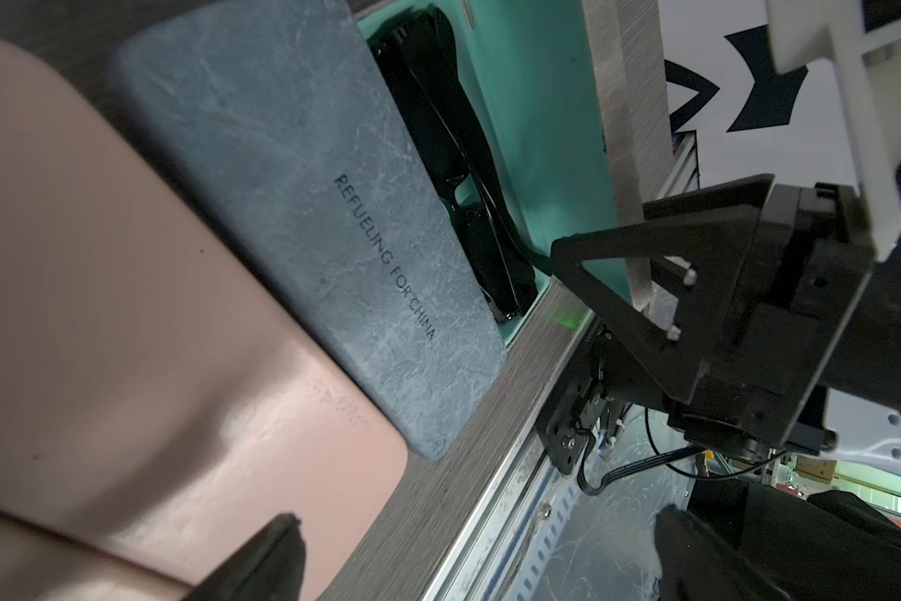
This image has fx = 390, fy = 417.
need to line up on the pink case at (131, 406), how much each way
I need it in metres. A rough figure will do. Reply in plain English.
The gripper is lined up with the pink case at (131, 406) once it moves 0.08 meters to the left and 0.03 meters up.
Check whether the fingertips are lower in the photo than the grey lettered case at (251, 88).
Yes.
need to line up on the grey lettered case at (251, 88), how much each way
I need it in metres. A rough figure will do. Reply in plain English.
The gripper is lined up with the grey lettered case at (251, 88) once it moves 0.06 meters to the left and 0.09 meters up.
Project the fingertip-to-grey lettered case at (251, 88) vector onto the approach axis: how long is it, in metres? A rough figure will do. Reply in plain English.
The remaining forward travel before the fingers are even with the grey lettered case at (251, 88) is 0.05 meters.
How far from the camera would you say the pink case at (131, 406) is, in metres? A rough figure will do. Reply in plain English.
The distance between the lens and the pink case at (131, 406) is 0.09 meters.
